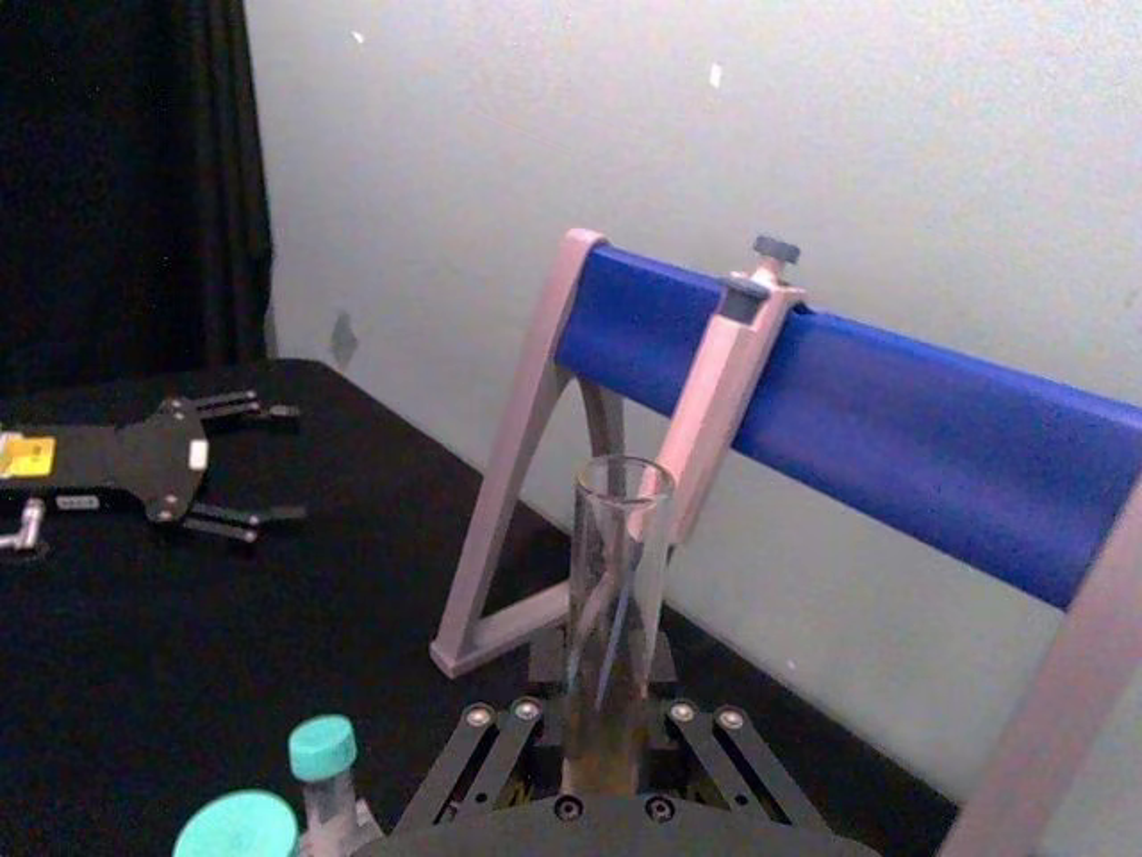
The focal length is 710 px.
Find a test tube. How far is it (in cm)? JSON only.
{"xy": [323, 745], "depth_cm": 23.7}
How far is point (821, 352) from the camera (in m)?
0.283
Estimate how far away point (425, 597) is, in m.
0.505
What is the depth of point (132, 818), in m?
0.331
